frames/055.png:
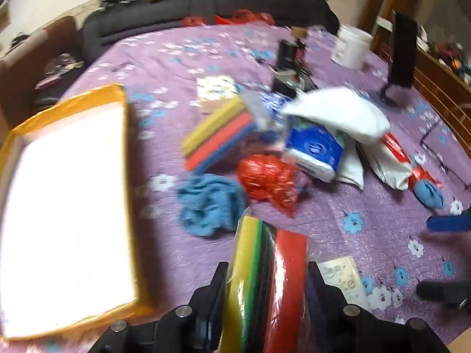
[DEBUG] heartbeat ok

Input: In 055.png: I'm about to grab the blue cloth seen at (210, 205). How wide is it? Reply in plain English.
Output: Just about 5.7 cm.
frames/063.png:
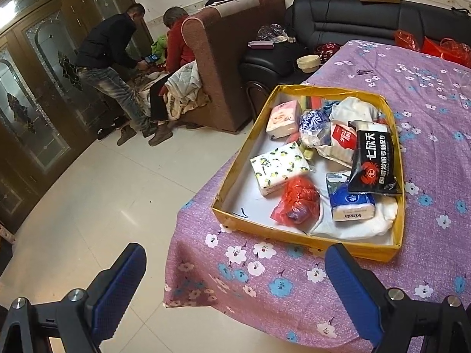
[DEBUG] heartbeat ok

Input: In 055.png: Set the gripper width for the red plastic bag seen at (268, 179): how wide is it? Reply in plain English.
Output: Just about 6.3 cm.
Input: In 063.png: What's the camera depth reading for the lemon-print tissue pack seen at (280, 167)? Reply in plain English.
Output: Close to 31.7 cm.
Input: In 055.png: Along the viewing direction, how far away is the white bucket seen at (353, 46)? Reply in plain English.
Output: I'd say 40.9 cm.
